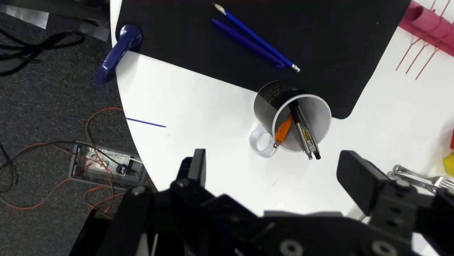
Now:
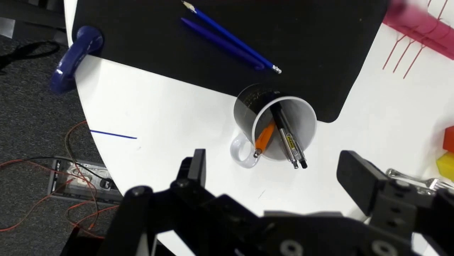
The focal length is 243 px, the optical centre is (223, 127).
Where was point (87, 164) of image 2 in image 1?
[105, 150]
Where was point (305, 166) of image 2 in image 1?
[318, 157]
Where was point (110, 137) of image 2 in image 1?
[143, 125]
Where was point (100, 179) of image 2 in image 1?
[117, 164]
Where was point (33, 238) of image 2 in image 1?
[54, 217]
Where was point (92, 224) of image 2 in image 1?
[108, 207]
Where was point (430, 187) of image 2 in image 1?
[436, 184]
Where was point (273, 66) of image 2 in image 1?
[293, 65]
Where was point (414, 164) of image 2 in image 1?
[420, 161]
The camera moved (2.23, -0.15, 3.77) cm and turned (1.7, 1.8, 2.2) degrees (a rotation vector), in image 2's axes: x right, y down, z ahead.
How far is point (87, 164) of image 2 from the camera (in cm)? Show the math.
Match in image 1: (105, 150)
Lens distortion: small
Corrected for the turn = (105, 150) rotated by (-1.7, -1.8, -2.2) degrees = (96, 162)
Shift in x = 96 − 87 = 9 px, too small to triangulate
Depth ≈ 109.9 cm
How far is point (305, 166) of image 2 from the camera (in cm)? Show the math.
Match in image 1: (318, 157)
Lens distortion: small
Corrected for the turn = (318, 157) rotated by (-1.7, -1.8, -2.2) degrees = (311, 160)
Shift in x = 311 − 305 = 6 px, too small to triangulate
Depth ≈ 30.5 cm
